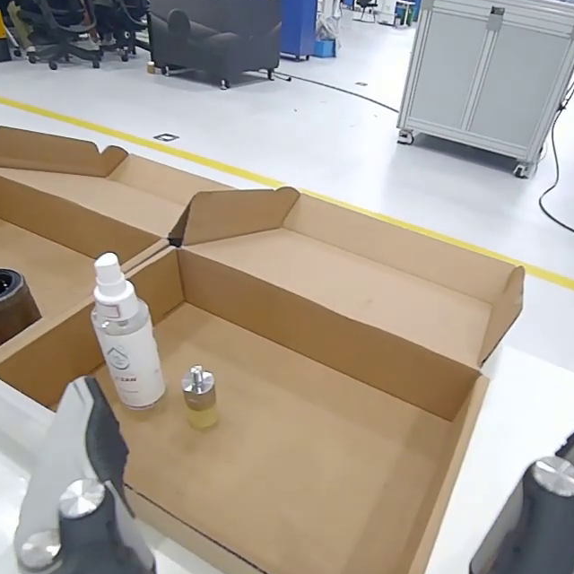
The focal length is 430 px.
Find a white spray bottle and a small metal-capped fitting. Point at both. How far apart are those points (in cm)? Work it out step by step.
White spray bottle: pixel (126, 342), depth ~ 31.3 cm
Small metal-capped fitting: pixel (198, 399), depth ~ 33.5 cm
Offset across the image ~ 6.4 cm
Depth offset = 33.5 - 31.3 = 2.2 cm
Straight-line distance = sqrt(offset across the image**2 + depth offset**2) = sqrt(6.4**2 + 2.2**2) = 6.8 cm
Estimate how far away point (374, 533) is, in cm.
31.2
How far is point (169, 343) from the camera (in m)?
0.421
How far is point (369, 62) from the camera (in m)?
4.266
